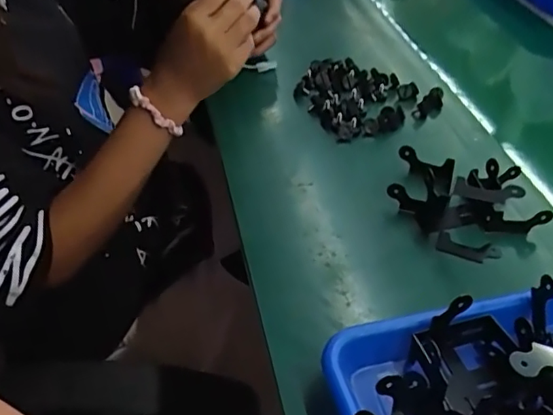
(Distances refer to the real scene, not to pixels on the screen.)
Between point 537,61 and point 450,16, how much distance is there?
0.321 metres

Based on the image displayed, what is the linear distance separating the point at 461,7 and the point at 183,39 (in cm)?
88.0

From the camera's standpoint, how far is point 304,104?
2.065ft

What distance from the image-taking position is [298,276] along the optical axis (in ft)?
1.401

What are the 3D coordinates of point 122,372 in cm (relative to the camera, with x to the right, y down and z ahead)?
(-15.7, 16.9, 55.0)

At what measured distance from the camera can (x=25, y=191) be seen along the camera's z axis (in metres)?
0.573

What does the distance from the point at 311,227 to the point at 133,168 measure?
22.3cm

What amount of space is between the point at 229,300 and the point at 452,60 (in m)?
0.995

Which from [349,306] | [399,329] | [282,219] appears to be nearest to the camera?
[399,329]

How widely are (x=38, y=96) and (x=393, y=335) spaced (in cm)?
46.6

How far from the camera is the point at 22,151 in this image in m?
0.609

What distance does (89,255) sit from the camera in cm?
63.1

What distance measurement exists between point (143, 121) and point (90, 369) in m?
0.259

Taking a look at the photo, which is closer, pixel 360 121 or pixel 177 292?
pixel 360 121

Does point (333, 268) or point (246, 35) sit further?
point (246, 35)

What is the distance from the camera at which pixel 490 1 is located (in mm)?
1145

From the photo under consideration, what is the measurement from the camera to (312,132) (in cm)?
60.1

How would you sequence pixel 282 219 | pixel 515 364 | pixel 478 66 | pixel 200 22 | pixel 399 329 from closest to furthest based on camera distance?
pixel 515 364
pixel 399 329
pixel 282 219
pixel 200 22
pixel 478 66

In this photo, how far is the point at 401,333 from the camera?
35.9 centimetres

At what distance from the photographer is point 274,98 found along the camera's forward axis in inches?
27.12

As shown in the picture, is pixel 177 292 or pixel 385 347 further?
pixel 177 292

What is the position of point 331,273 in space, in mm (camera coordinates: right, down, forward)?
(44, 53, 432)

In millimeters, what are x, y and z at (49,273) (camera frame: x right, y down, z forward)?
(-250, 73, 603)
